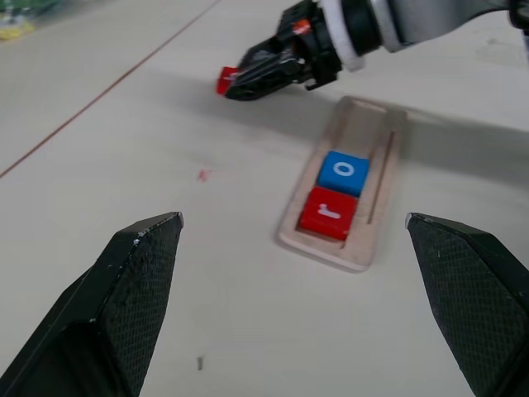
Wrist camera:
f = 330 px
Width-wise, the red tile located at (327,214) comes in at 1.2 in.
The camera is separated from the red tile located at (327,214) by 8.0 in.
